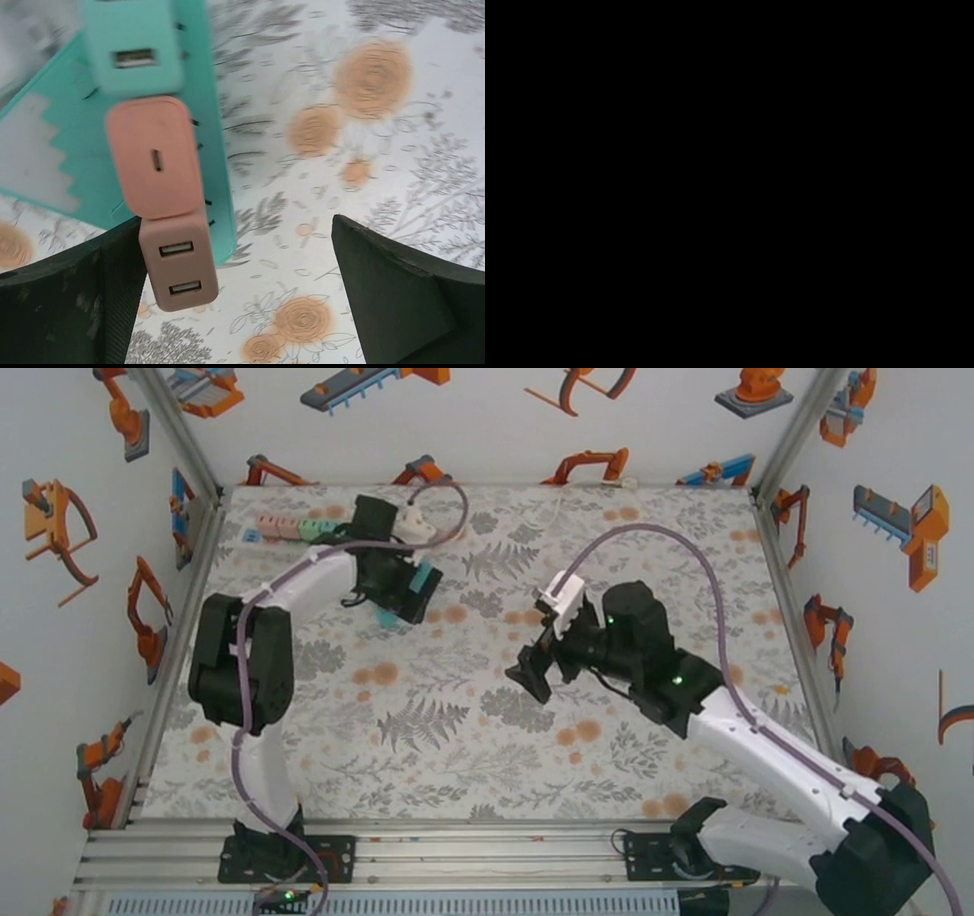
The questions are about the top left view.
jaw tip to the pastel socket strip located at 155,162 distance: 6.6 cm.
